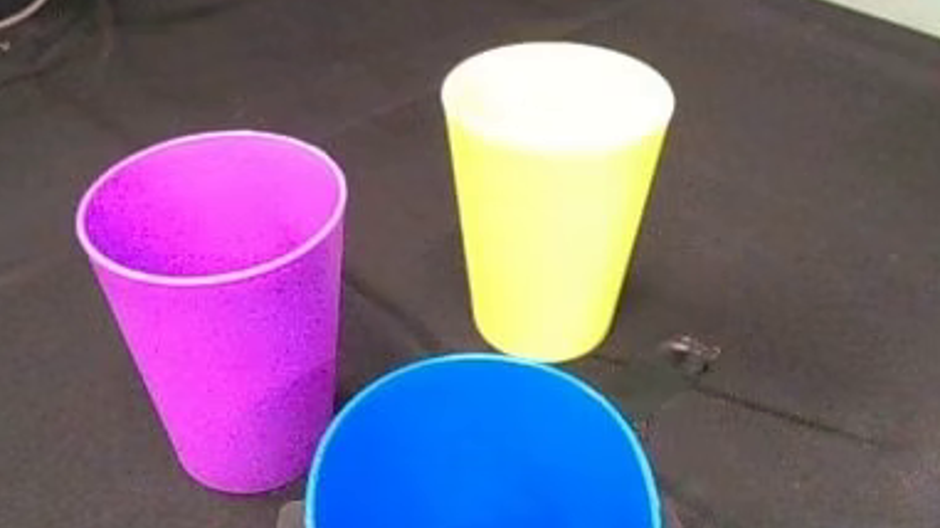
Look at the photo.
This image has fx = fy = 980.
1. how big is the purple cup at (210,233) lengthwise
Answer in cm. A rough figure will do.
9
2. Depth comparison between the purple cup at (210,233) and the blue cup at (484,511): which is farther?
purple cup
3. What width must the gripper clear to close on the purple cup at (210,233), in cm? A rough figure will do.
5
